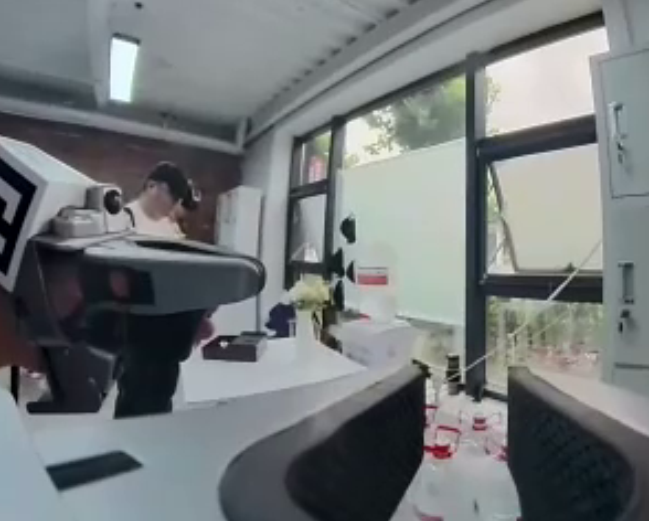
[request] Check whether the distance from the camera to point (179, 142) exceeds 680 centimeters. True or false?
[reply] false
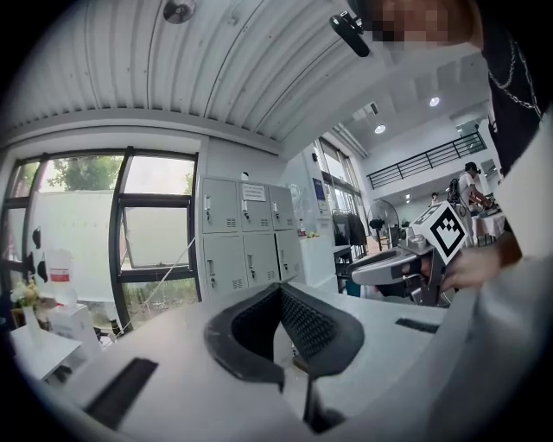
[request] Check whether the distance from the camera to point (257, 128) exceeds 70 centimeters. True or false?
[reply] true
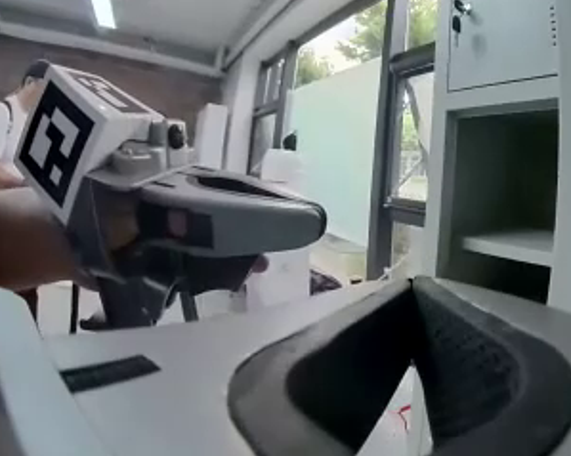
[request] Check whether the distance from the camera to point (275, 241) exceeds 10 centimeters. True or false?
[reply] true
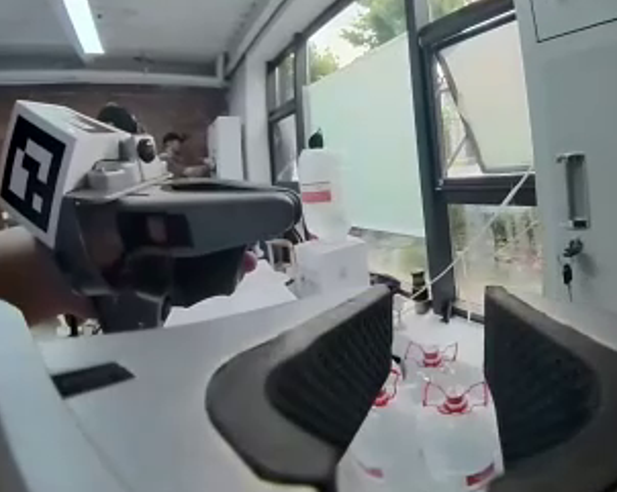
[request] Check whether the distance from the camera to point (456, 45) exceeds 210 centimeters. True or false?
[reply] false
